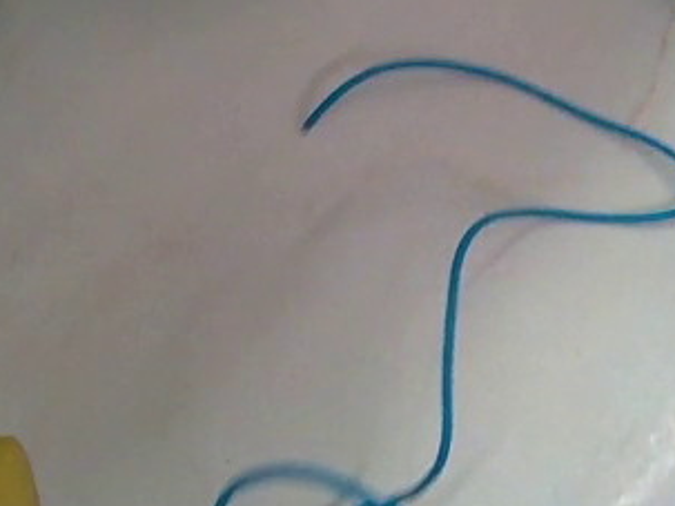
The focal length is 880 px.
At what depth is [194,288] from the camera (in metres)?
0.184

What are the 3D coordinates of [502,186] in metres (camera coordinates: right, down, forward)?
(0.037, -0.015, 0.195)

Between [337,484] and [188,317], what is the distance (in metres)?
0.046

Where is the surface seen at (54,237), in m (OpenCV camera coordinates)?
(-0.057, -0.003, 0.179)

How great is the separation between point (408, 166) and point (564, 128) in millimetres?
38

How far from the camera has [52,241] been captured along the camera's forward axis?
0.587 feet

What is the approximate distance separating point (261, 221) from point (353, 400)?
0.042 metres

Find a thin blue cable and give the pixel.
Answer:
(575, 217)

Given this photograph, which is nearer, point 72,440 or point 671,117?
point 72,440

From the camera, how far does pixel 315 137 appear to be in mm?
189

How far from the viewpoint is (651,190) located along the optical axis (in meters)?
0.202

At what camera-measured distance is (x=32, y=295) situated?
0.584 feet

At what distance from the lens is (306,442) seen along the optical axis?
0.186 m

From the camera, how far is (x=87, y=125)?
0.181 metres

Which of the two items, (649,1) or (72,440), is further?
(649,1)

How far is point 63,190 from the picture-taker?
180 mm

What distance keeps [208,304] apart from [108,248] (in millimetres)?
23
